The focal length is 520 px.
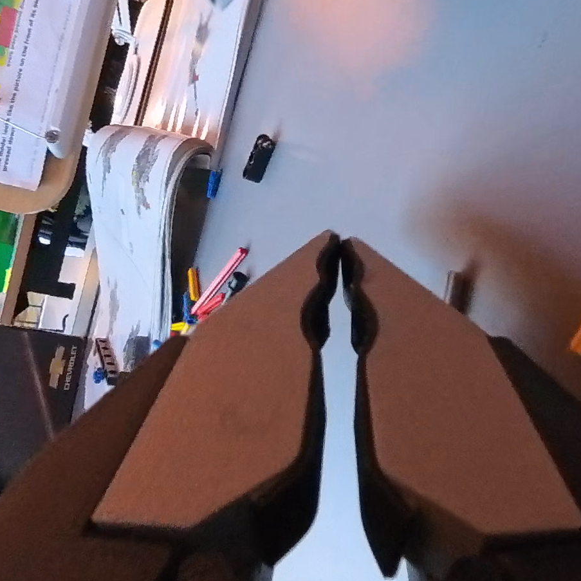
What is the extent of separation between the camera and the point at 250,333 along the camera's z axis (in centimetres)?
9.7

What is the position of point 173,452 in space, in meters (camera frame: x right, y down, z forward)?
(-0.016, 0.023, 0.076)

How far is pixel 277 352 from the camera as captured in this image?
9.2cm

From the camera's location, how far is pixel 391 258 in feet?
0.527

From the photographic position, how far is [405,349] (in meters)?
0.091

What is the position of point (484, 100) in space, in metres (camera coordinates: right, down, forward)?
(0.055, -0.052, 0.138)

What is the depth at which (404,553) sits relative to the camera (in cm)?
7.4

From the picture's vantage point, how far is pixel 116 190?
0.403 metres

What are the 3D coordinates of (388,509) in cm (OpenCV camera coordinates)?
(1.4, 3.0, 7.0)

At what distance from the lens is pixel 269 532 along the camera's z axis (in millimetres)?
72

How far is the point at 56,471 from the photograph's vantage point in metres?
0.075

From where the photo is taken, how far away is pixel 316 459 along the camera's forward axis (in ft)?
0.251
